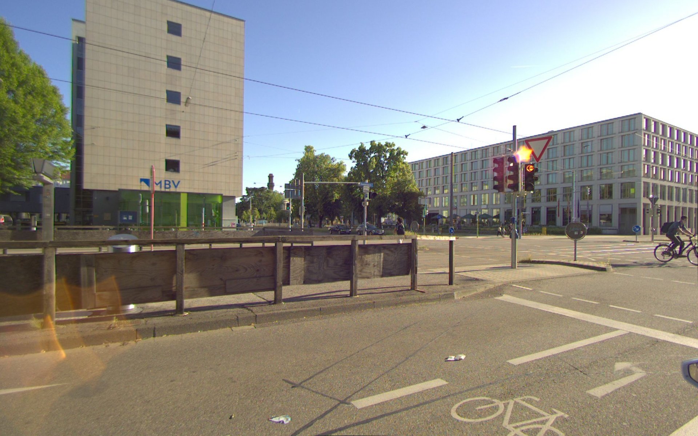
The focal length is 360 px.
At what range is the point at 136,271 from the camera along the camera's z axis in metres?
4.81

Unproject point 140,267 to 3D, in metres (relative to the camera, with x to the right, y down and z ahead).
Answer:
(-2.86, 0.61, 4.83)

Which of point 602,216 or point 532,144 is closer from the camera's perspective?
point 532,144

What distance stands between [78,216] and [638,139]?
94.0 m

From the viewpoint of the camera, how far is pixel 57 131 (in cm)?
2726

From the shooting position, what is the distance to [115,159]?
109ft

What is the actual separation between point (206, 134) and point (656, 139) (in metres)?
86.3

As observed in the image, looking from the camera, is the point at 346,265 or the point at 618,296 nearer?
the point at 346,265

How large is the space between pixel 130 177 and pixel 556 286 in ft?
121

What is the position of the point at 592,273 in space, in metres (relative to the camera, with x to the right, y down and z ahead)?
(6.96, 1.46, 10.35)

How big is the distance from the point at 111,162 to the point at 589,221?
85734mm

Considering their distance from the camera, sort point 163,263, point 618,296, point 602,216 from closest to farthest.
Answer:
point 163,263 < point 618,296 < point 602,216

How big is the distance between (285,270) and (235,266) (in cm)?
83

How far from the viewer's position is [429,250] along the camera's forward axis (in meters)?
17.7

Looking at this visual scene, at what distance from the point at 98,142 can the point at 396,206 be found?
41.6m

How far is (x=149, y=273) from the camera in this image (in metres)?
4.88

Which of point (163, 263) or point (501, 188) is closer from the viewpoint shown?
point (163, 263)

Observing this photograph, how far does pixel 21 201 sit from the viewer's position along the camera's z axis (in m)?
54.9

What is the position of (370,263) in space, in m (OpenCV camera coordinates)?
(0.35, 0.79, 6.78)

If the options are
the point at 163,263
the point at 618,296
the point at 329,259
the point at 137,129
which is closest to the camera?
the point at 163,263

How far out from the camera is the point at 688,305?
669cm

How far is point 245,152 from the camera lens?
37.7 meters

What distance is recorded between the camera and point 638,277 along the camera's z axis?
9885 millimetres
